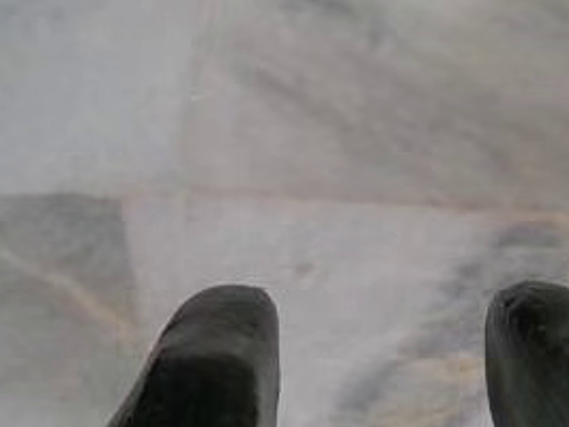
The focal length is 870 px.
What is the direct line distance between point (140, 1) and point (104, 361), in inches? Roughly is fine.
Somewhere around 12 in.
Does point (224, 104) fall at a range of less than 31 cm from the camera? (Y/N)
N
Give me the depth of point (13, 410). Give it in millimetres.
Maybe 683 mm.
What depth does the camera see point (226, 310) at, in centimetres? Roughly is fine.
Approximately 9 cm.
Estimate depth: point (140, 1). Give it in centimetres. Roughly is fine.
Approximately 74 cm.
